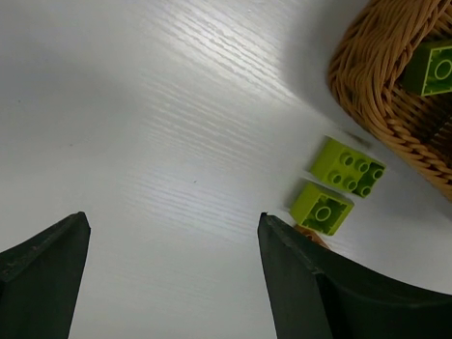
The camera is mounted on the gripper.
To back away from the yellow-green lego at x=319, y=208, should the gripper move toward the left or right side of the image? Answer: Left
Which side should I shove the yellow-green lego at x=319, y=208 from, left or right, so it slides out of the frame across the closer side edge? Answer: Left
